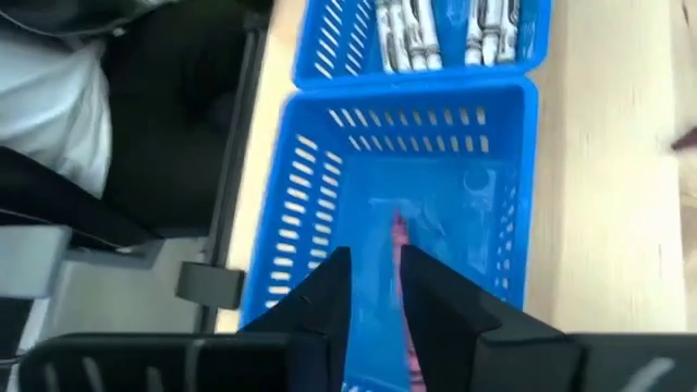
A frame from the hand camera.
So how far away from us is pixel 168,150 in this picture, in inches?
21.0 inches
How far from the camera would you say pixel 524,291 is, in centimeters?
11.3 centimeters
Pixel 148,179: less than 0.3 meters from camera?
No
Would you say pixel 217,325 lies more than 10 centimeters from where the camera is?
Yes
